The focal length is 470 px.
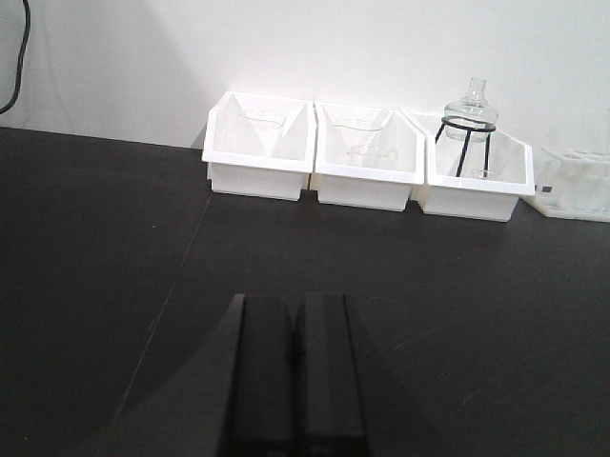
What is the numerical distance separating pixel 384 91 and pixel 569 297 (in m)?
0.458

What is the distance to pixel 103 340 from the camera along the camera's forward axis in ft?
1.231

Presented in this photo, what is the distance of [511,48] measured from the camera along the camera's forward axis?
2.638 ft

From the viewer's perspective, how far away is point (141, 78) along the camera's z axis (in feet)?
2.703

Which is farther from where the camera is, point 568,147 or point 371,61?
point 568,147

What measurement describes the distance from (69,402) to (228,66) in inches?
24.60

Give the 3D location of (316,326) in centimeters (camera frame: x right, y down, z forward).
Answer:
(0.5, 2.5, 9.9)

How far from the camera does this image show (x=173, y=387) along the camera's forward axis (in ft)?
0.260

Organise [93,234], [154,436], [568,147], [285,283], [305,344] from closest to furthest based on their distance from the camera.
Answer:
[154,436]
[305,344]
[285,283]
[93,234]
[568,147]

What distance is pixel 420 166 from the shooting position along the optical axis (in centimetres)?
67.5

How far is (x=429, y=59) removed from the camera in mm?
812

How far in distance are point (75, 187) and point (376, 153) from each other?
0.438 meters

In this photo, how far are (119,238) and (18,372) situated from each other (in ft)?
0.697

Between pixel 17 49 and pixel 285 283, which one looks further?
pixel 17 49

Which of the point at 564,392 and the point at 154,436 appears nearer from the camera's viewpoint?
the point at 154,436

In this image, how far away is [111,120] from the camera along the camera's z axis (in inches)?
33.65

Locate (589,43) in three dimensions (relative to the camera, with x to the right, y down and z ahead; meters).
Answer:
(0.503, -0.278, 0.801)

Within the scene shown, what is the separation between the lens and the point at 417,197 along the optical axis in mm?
726

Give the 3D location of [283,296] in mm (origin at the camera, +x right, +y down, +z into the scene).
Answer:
(-8, 87, 461)

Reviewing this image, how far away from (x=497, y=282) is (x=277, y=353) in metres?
0.504

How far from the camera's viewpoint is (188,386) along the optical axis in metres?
0.080

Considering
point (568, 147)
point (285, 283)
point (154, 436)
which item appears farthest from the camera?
point (568, 147)

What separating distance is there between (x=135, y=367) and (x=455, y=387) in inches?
9.64
